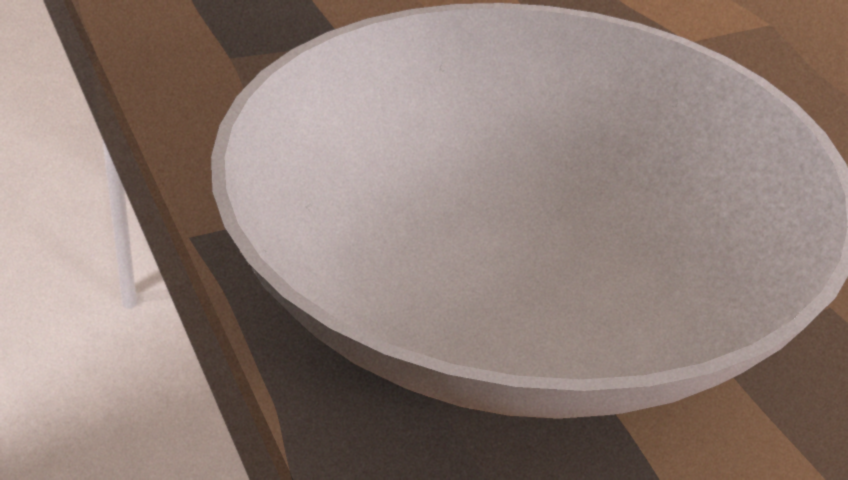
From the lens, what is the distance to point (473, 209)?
0.35m

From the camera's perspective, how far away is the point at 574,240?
33.9 cm

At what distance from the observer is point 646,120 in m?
0.35

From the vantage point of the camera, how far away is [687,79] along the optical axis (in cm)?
35.0

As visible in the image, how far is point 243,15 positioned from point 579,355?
0.602 feet

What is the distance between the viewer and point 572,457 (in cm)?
28.6

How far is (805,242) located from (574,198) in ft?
0.22

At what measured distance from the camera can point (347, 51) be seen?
346 mm

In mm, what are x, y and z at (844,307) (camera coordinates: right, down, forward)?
(106, 17, 330)

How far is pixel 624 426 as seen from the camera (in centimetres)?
29.4

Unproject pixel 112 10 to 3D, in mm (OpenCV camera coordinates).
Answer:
(-101, -74, 425)

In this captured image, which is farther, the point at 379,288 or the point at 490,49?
the point at 490,49

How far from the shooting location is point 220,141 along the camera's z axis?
0.995 ft

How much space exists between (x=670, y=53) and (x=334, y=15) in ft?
0.41

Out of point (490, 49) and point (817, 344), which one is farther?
point (490, 49)

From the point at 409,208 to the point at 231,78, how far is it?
85mm

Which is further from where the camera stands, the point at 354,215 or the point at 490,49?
the point at 490,49

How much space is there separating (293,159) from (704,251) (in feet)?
0.35

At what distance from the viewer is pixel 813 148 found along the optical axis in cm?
31.8

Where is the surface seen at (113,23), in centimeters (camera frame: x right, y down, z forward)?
(-9.9, -6.9, 41.9)

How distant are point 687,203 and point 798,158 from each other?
32 mm
